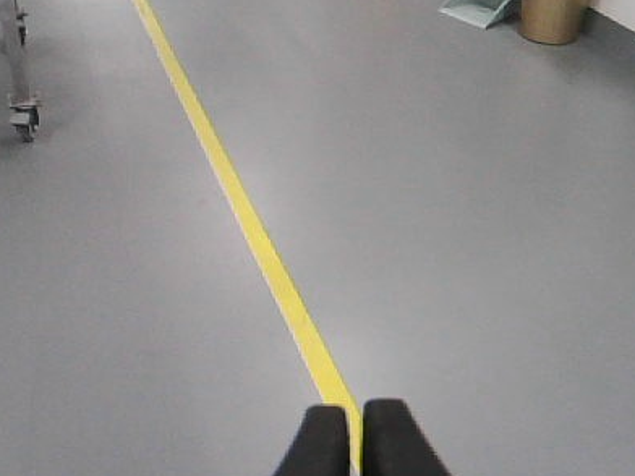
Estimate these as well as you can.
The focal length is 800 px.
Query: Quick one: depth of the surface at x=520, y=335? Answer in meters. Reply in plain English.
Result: The depth is 1.67 m.
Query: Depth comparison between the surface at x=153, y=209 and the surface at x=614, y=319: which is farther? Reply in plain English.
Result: Looks like the surface at x=153, y=209.
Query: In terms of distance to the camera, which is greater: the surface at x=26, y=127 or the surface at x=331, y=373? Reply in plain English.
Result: Farther: the surface at x=26, y=127
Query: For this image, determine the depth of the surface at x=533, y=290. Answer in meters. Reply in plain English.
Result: 1.81 m.
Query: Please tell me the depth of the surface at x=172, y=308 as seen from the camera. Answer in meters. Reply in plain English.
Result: I'd say 1.71 m.
